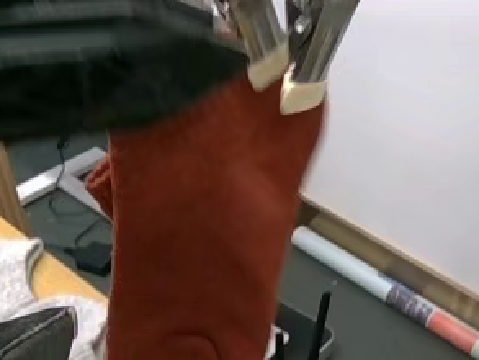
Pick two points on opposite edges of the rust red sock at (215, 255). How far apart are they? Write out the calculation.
True size ~ 7.6 cm
Endpoints: (114, 230), (281, 272)
Apparent size = sqrt((281 - 114)**2 + (272 - 230)**2) = 172 px
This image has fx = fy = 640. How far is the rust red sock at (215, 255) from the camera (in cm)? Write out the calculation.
Depth = focal length * true size / apparent size = 640 * 7.6 / 172 = 28.3 cm
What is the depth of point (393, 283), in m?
1.296
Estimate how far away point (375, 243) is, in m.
1.369
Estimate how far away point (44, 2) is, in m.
0.144
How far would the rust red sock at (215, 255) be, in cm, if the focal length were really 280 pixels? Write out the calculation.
Depth = focal length * true size / apparent size = 280 * 7.6 / 172 = 12.4 cm
